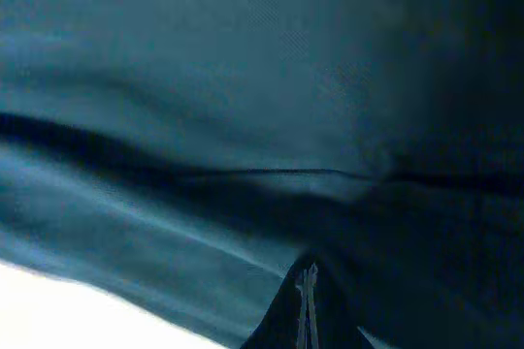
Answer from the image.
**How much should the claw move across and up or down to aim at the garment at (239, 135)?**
Left 2 cm / up 4 cm

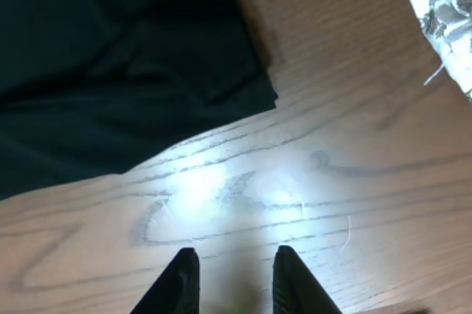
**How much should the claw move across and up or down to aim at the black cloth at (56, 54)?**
Left 13 cm / up 1 cm

